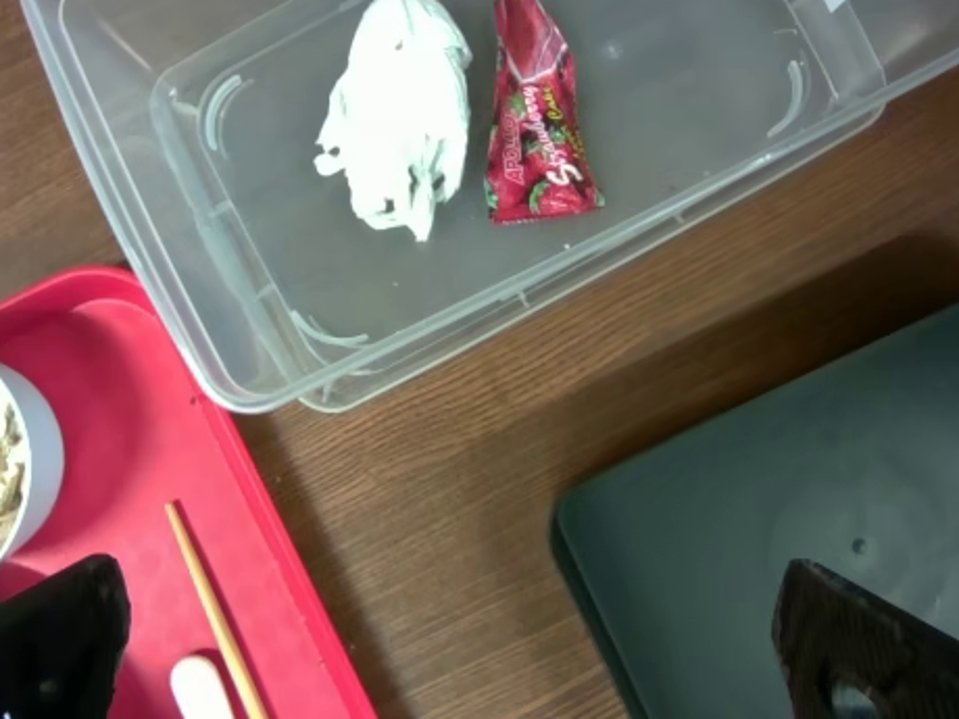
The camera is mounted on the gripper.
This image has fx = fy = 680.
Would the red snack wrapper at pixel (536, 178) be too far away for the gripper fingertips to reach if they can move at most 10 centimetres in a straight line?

Yes.

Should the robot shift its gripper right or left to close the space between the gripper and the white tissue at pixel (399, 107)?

Left.

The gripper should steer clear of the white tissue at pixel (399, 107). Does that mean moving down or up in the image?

Down.

